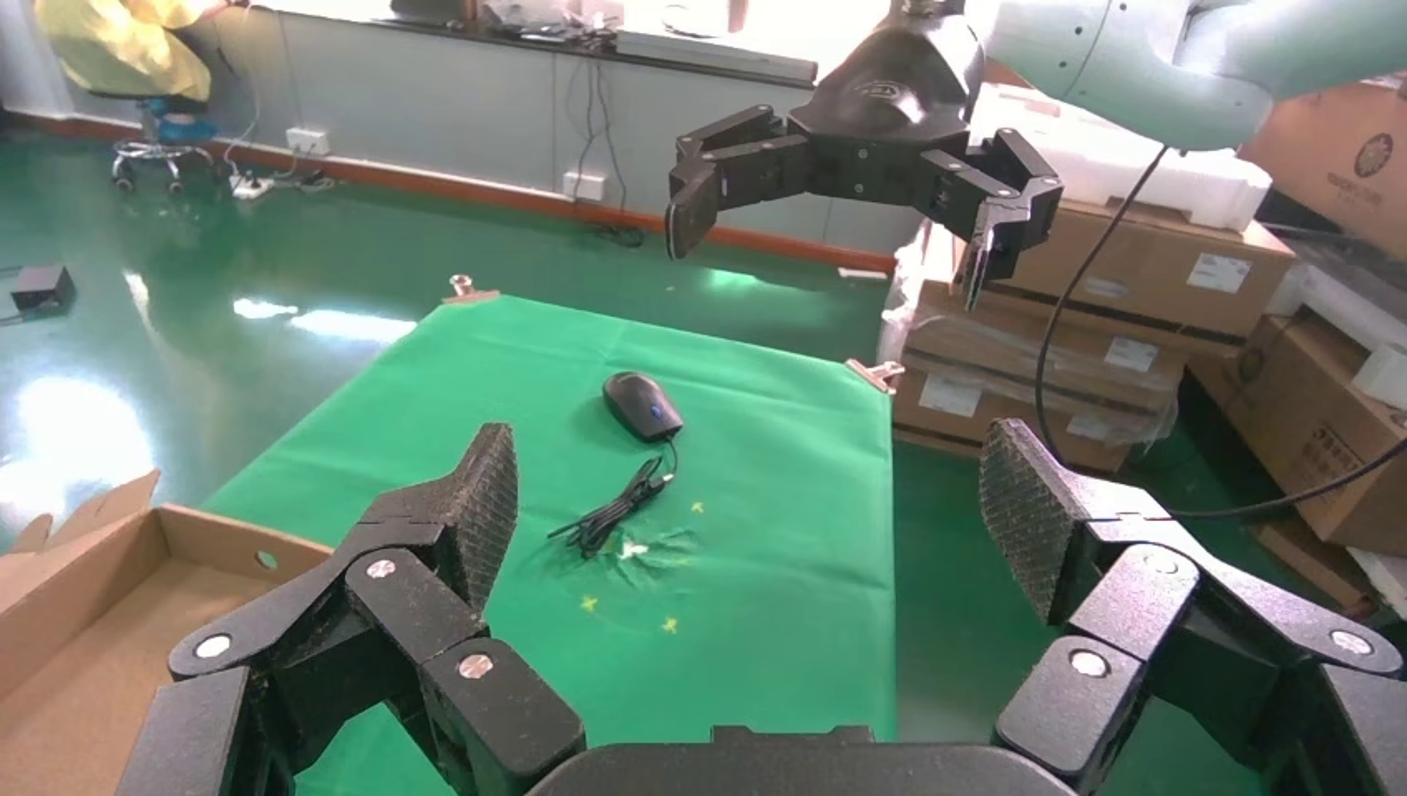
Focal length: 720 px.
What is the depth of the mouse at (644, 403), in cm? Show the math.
Real size: about 6.2 cm
Opposite edges: (621, 424), (663, 388)
Size in pixels = sqrt((663 - 621)^2 + (424 - 388)^2) = 55 px
Depth = focal length * real size / size in pixels = 720 * 6.2 / 55 = 81.2 cm
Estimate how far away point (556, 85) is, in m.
3.004
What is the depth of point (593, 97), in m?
3.001
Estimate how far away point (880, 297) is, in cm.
287.4
